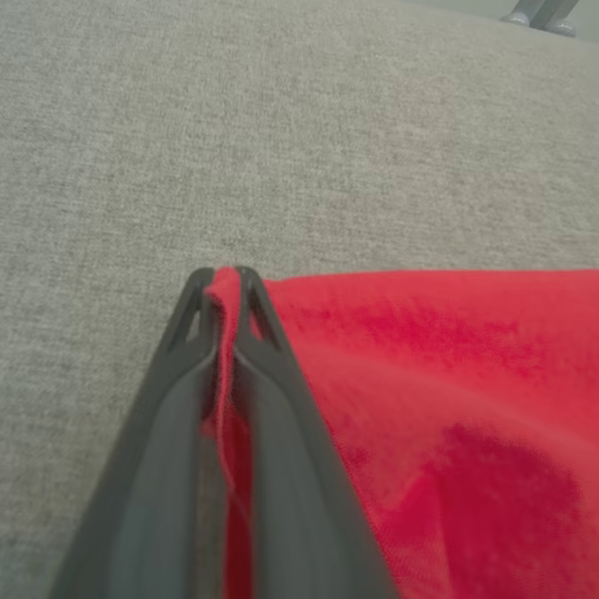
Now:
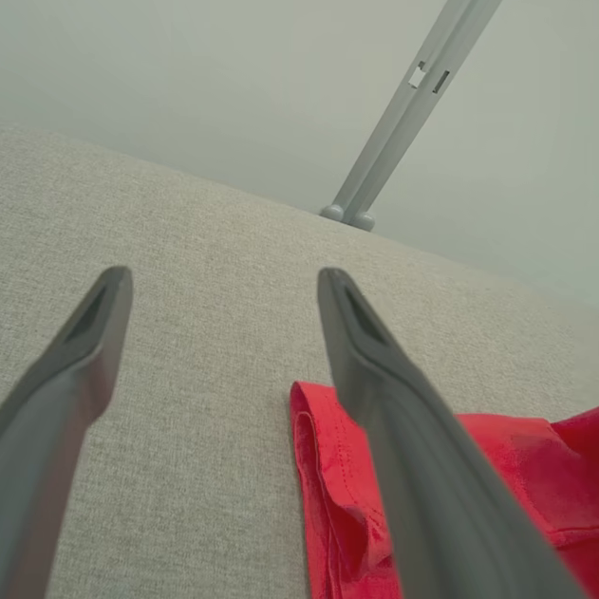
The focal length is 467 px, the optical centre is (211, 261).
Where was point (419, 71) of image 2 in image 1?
out of view
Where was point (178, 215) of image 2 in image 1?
[349, 77]
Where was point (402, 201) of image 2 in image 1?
out of view
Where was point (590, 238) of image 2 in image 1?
out of view
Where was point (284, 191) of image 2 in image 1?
[436, 2]
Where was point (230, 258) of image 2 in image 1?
[487, 170]
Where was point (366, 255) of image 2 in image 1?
out of view
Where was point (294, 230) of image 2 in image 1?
[569, 76]
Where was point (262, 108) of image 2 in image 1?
out of view
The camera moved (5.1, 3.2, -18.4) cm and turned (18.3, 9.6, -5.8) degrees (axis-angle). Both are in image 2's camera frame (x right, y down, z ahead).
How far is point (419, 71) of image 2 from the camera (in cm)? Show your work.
Match in image 1: out of view, so can't triangulate
Depth ~ 64.7 cm
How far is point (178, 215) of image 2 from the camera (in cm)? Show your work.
Match in image 1: (349, 77)
Lens distortion: small
With the camera's turn undone = (349, 77) rotated by (-18.3, -9.6, 5.8) degrees = (270, 248)
Parallax in x = 270 - 178 = 92 px
Pixels from centre = 270 - 211 = 59 px
Depth = (focal length * move right - pixels from centre * move ahead) / parallax = (467 * 5.1 - 59 * (-18.4)) / 92 = (2381.7 - (-1085.6)) / 92 = 3467.3 / 92 = 37.7 cm
